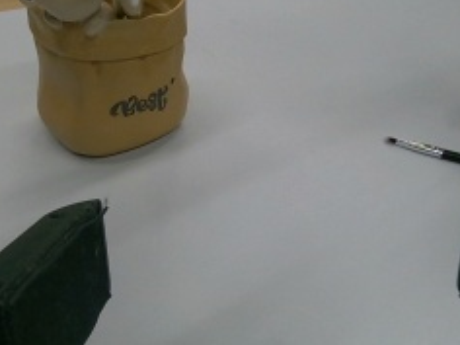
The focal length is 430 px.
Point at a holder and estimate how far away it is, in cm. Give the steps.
Position in the image: (110, 65)
Endpoints: (39, 60), (182, 60)
Span in the image = 182 - 39 = 143 px
Real span ≈ 7.1 cm
Distance from the camera = focal length · real span / span in the image = 430 · 7.1 / 143 = 21.3 cm
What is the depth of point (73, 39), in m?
0.190
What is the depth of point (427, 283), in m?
0.206
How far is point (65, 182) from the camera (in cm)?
22.6
